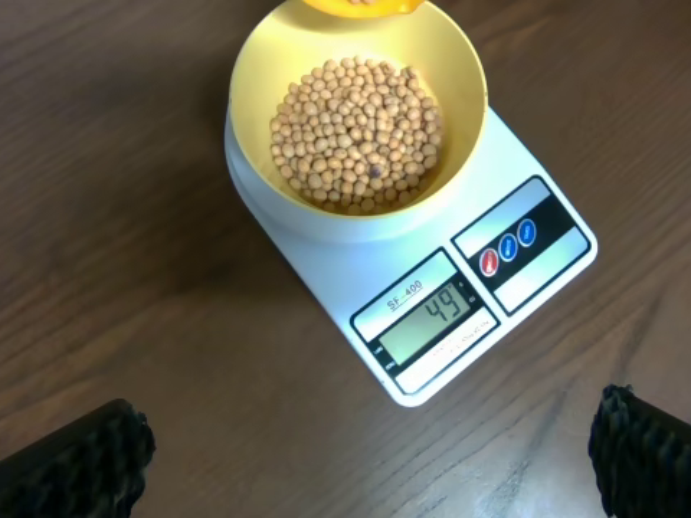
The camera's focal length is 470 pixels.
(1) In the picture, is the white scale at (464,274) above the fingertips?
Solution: Yes
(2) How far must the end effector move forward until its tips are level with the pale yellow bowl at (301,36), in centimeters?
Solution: 19.3 centimeters
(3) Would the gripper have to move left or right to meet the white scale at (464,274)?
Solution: Right
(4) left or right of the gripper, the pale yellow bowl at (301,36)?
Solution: Left
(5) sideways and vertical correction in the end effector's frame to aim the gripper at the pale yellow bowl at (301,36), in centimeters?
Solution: 3.5 centimeters to the left, 7.0 centimeters up
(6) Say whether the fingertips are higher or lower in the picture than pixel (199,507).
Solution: Higher
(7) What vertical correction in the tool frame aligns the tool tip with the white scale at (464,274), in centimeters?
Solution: 5.2 centimeters down
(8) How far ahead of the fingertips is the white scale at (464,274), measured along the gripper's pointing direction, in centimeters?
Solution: 16.5 centimeters
